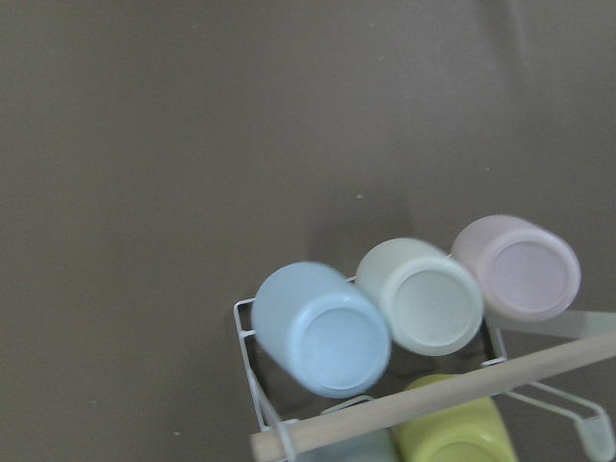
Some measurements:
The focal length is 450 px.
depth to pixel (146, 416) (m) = 0.358
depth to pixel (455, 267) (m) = 0.264
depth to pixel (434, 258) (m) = 0.263
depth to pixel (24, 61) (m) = 0.373
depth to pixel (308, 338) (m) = 0.246
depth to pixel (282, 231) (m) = 0.393
